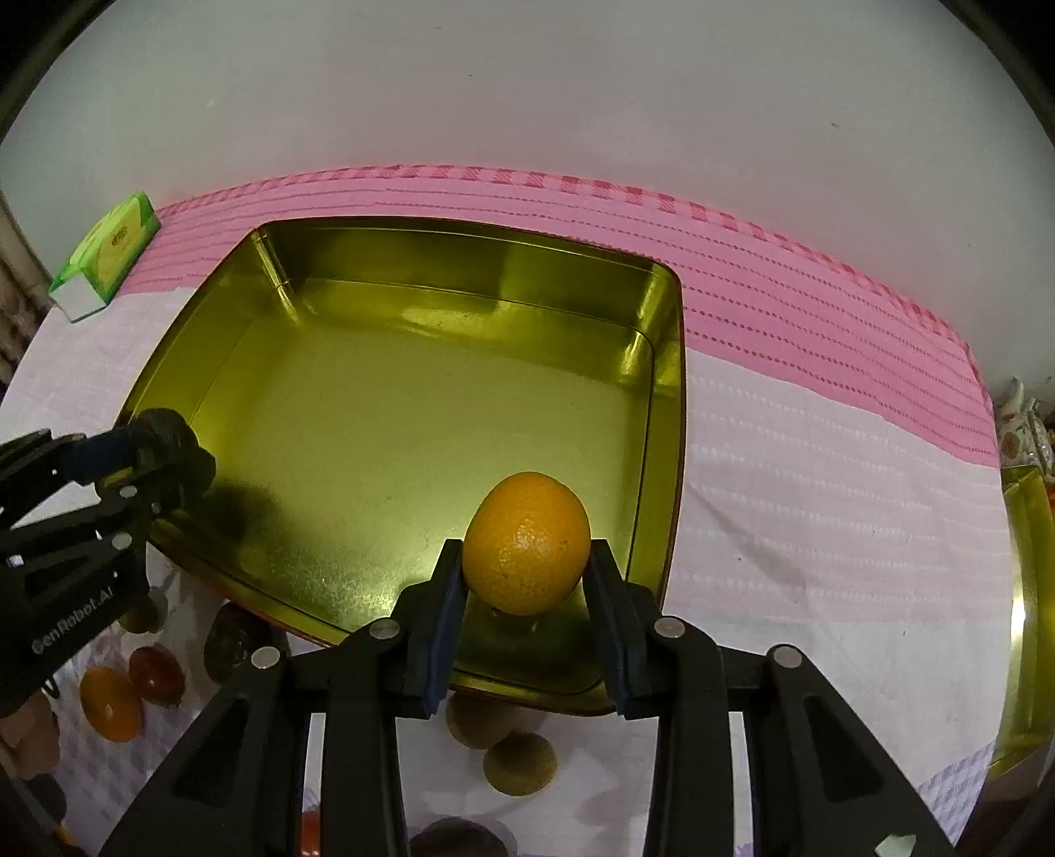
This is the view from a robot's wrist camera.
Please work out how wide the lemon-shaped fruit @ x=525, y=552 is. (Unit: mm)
Approximately 33 mm.

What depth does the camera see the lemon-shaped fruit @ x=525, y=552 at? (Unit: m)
I'd estimate 0.099 m.

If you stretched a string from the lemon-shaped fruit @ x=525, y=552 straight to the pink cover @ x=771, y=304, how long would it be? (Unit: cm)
Somewhere around 23.5 cm.

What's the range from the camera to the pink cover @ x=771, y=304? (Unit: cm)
Roughly 22.0 cm.

